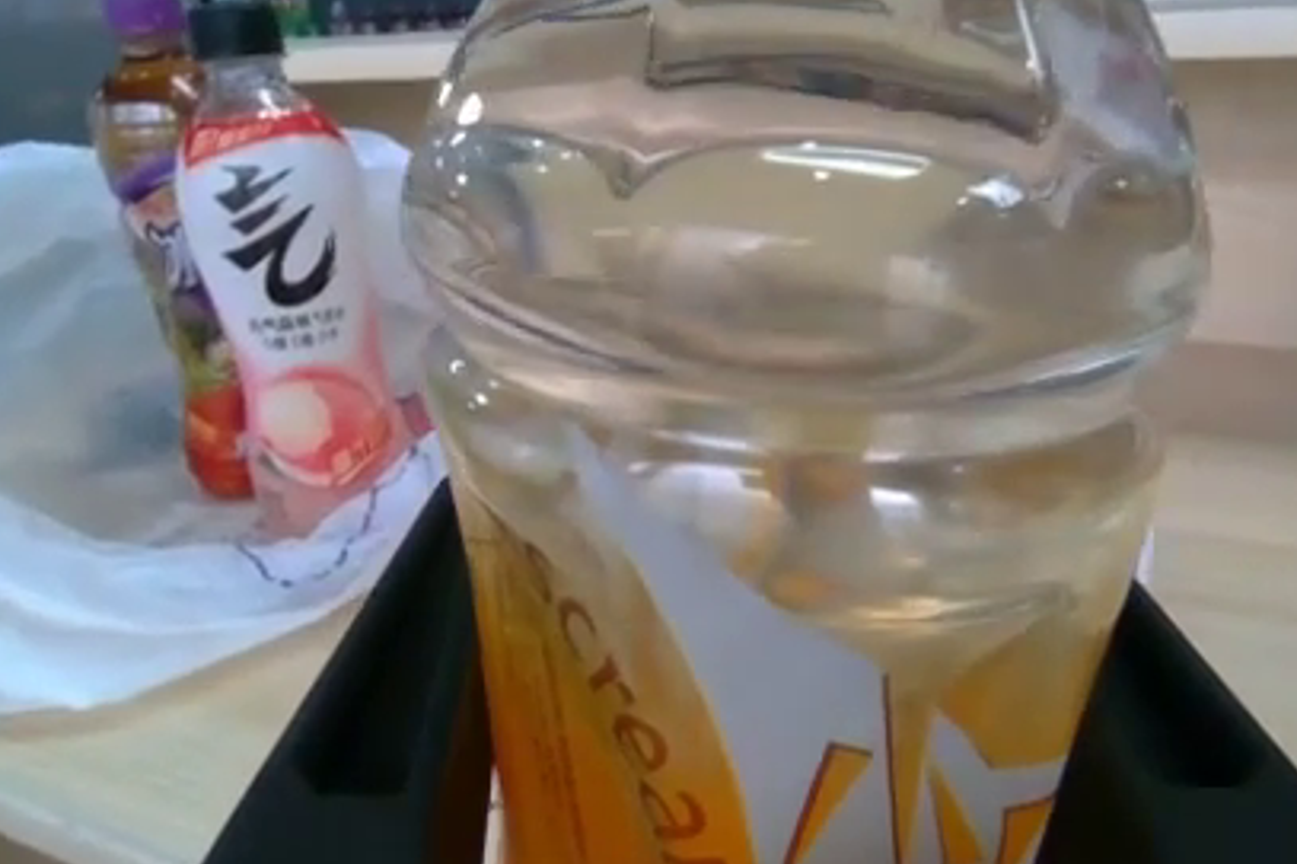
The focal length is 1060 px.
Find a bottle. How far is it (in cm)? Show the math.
Pixel: (269, 167)
Edge pixels: (205, 278), (366, 251)
Size in pixels = sqrt((366 - 205)**2 + (278 - 251)**2) = 163 px
Real size ~ 5.9 cm
Distance from the camera = focal length * real size / size in pixels = 1060 * 5.9 / 163 = 38.4 cm
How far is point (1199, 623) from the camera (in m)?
0.377
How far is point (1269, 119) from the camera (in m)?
0.540
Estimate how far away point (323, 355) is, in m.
0.410
